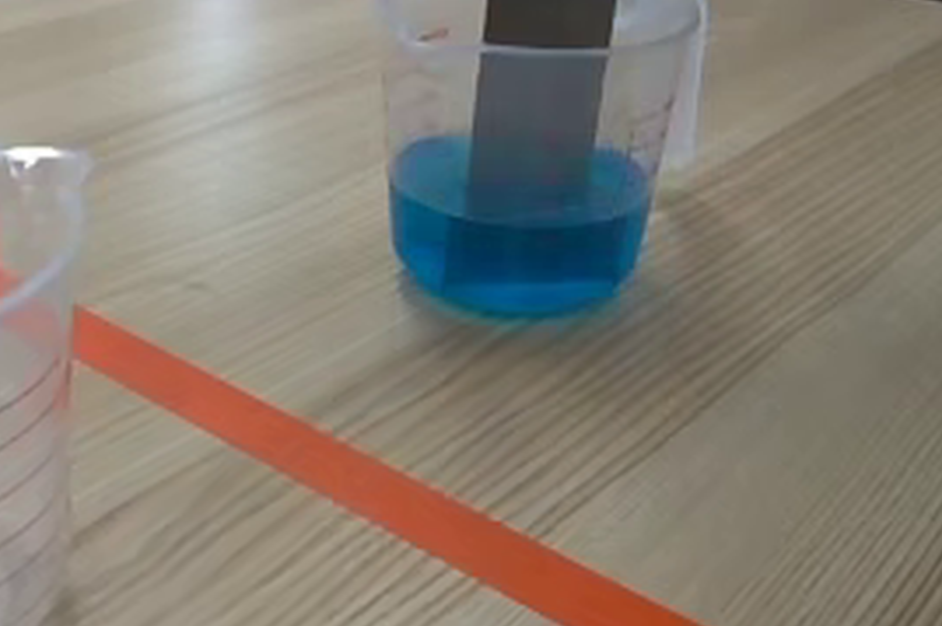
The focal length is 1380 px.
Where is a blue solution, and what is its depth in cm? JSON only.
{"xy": [537, 260], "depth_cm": 39.1}
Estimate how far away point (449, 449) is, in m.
0.346
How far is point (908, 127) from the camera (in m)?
0.566
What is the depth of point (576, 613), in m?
0.290
